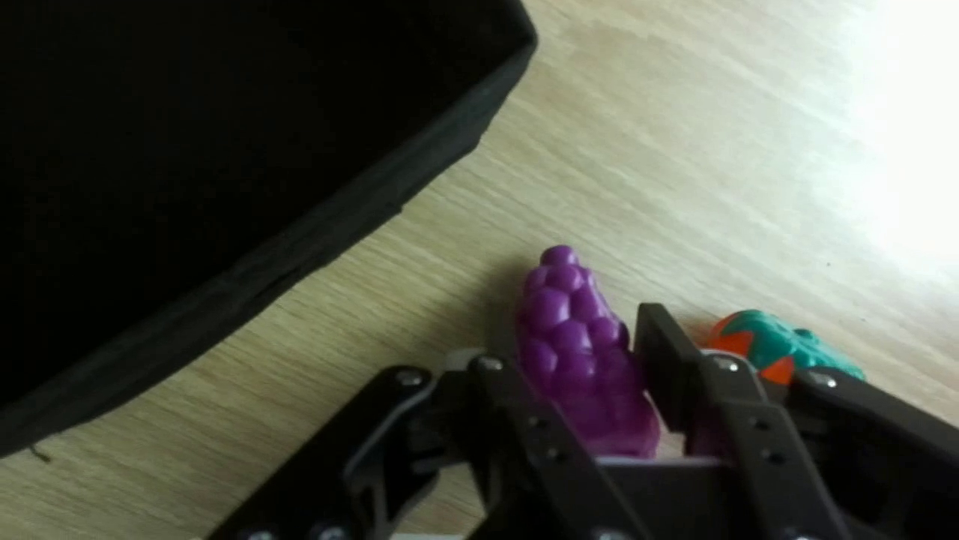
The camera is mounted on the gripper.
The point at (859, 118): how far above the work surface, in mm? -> About 0 mm.
